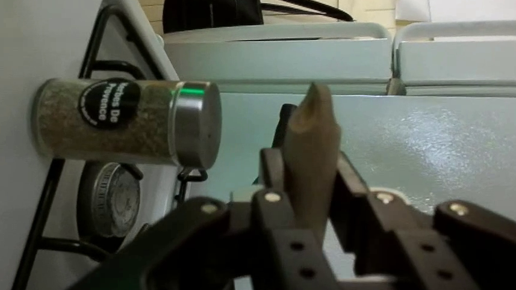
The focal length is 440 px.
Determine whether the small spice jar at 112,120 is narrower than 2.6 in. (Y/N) Y
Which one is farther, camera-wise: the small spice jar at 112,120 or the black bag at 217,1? the black bag
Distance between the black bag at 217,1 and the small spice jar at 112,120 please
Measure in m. 1.372 m
